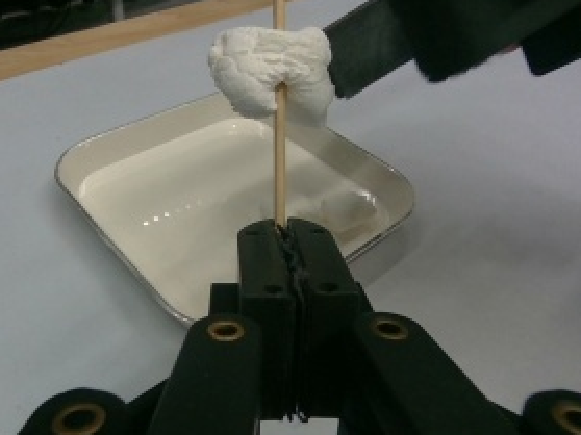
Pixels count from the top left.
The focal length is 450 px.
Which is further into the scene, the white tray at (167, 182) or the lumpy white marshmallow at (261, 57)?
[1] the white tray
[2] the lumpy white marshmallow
[1]
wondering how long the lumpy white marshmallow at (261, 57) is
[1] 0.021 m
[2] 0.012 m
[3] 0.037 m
[3]
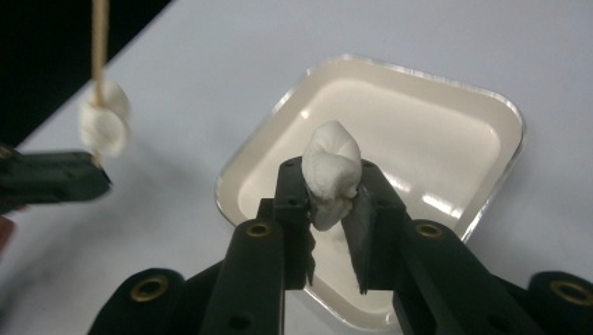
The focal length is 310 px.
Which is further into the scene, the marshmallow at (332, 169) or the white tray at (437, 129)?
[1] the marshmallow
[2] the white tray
[2]
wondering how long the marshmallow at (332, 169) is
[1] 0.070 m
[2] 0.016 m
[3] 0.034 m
[3]
